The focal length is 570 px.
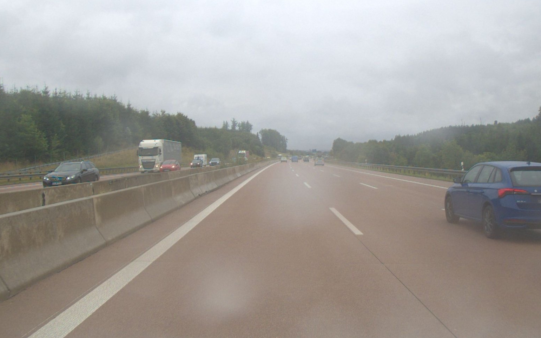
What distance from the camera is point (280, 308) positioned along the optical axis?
5.77 m

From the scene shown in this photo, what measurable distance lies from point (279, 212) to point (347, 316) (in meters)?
10.1

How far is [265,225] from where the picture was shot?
41.1ft

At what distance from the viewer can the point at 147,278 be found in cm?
721

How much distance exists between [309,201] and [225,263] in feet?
36.6

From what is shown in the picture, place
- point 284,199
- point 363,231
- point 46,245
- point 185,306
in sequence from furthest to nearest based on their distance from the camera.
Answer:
1. point 284,199
2. point 363,231
3. point 46,245
4. point 185,306

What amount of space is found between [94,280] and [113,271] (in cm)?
57

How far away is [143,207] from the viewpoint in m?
13.0

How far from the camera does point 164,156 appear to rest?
7338cm

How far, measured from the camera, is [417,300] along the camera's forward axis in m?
5.99

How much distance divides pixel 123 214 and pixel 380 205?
370 inches

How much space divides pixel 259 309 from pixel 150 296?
1314mm

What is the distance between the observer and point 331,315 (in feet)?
18.2

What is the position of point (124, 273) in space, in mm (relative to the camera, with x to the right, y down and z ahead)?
(-1874, 1275, 7381)

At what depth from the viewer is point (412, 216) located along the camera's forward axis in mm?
14617

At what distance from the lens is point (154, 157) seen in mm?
71269

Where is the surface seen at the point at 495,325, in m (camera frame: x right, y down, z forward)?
(2.07, 1.37, 5.19)

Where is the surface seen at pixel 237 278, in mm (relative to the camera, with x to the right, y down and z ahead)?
(-415, 1320, 7249)

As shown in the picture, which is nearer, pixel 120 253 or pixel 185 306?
pixel 185 306

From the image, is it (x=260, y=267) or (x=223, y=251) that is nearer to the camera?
(x=260, y=267)

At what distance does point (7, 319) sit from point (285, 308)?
2.61 meters

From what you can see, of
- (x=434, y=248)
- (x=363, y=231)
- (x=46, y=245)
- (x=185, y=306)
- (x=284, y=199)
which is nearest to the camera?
(x=185, y=306)

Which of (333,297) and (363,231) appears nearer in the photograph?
(333,297)
